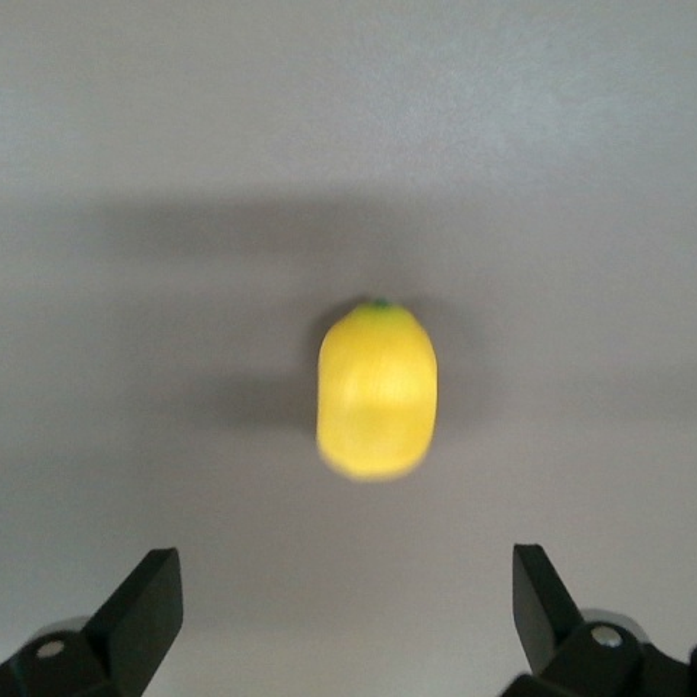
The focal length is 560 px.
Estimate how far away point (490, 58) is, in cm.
25.4
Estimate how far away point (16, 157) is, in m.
0.271
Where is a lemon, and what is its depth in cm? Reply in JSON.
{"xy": [378, 371], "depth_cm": 24.3}
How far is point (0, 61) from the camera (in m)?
0.257
